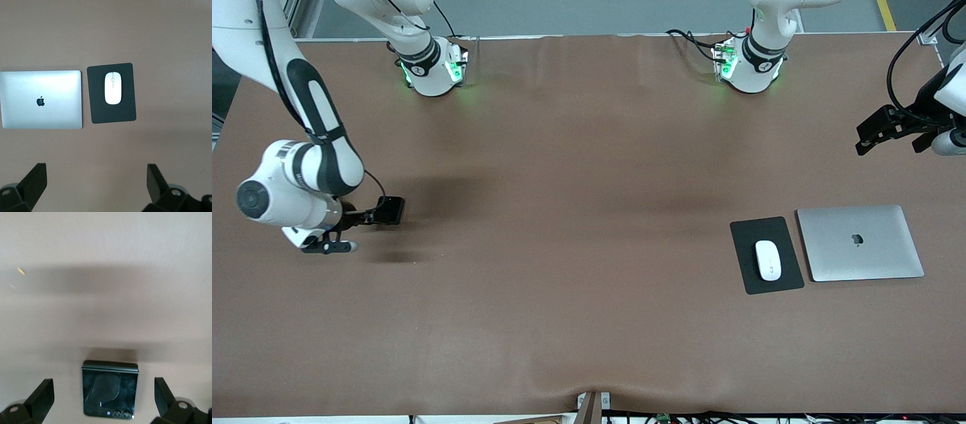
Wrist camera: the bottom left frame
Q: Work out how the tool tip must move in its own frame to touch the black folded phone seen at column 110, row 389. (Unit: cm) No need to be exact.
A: 1cm to the right; 4cm down; 5cm forward
